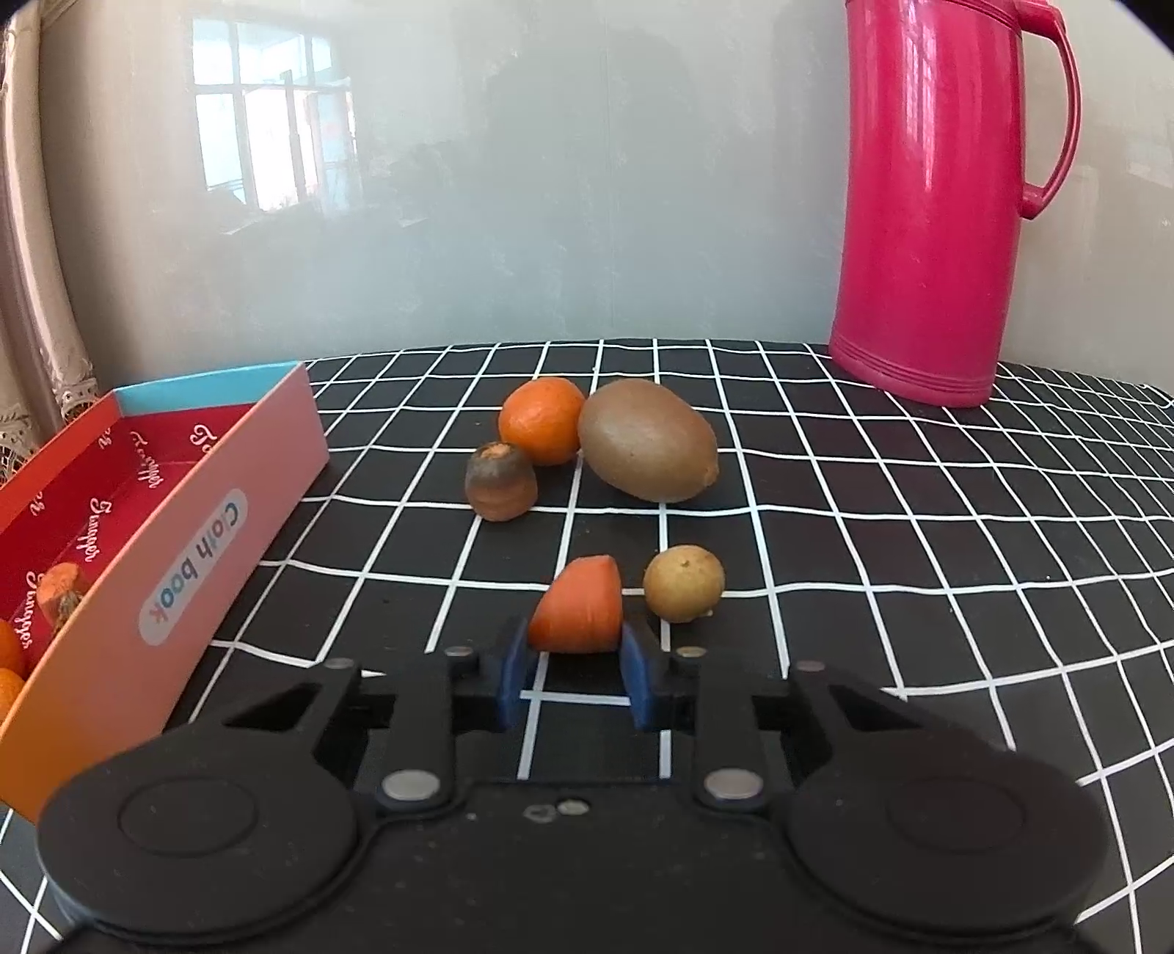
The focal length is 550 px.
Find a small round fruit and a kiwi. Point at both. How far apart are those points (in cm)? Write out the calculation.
Small round fruit: pixel (682, 577), depth ~ 16.5 cm
Kiwi: pixel (642, 439), depth ~ 21.1 cm
Gap in the image plane ~ 4.8 cm
Depth gap = 21.1 - 16.5 = 4.6 cm
Distance = sqrt(gap in the image plane**2 + depth gap**2) = sqrt(4.8**2 + 4.6**2) = 6.6 cm
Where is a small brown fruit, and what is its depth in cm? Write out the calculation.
Position in the image: (499, 475)
Edge pixels: (487, 444), (512, 518)
Apparent size = sqrt((512 - 487)**2 + (518 - 444)**2) = 78 px
True size ~ 3.3 cm
Depth = focal length * true size / apparent size = 550 * 3.3 / 78 = 23.3 cm
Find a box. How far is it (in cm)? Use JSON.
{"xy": [173, 548], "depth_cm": 15.5}
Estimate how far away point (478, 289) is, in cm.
41.8
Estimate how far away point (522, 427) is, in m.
0.239
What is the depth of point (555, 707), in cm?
15.6
